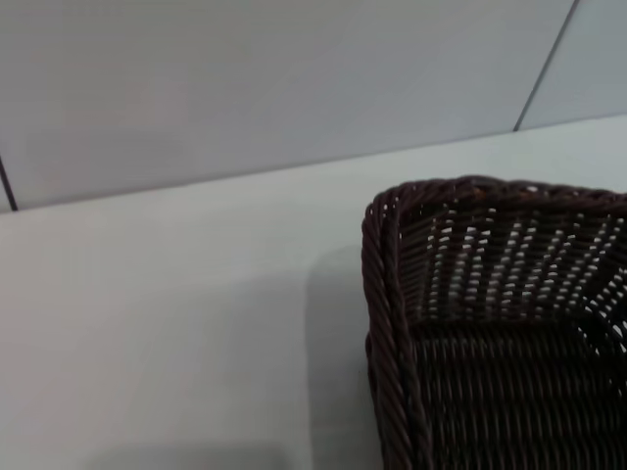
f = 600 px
deeper of the spot at x=57, y=25 and the spot at x=235, y=146: The spot at x=235, y=146.
Euclidean the spot at x=540, y=162–the basket at x=490, y=323: 20 cm.
depth reading for the basket at x=490, y=323: 44 cm.
d(the spot at x=589, y=441, the spot at x=122, y=322): 32 cm.
